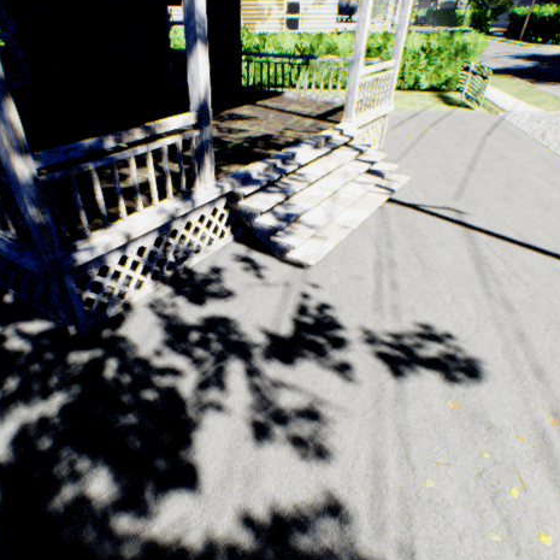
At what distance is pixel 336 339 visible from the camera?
4667 millimetres

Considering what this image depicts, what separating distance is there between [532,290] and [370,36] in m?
16.7

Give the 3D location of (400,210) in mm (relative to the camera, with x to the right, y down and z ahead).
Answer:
(2321, -1330, 7986)

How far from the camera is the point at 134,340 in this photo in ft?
14.6

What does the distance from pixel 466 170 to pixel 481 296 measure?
224 inches

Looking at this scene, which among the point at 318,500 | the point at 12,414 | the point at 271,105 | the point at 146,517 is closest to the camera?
the point at 146,517

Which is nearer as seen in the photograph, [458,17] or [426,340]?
[426,340]

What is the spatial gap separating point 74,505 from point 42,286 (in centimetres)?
259

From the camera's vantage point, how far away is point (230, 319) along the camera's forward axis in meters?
4.86

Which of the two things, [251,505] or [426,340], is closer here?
[251,505]

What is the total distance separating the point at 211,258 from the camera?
613cm

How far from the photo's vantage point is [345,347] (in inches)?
179

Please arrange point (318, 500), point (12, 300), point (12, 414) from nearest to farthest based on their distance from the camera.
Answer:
1. point (318, 500)
2. point (12, 414)
3. point (12, 300)

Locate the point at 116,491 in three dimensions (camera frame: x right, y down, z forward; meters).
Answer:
(-1.35, 1.75, 2.91)

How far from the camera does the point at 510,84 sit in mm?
21173

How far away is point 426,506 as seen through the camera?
304 cm

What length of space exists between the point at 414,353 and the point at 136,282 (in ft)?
12.6

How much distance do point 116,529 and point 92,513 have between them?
0.82 ft

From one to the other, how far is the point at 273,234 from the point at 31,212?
337 centimetres

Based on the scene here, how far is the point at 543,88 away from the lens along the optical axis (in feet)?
69.1

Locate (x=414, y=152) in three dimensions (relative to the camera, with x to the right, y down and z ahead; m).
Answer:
(3.64, -3.44, 11.36)

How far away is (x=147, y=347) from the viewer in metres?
4.35

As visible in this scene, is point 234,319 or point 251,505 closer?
point 251,505
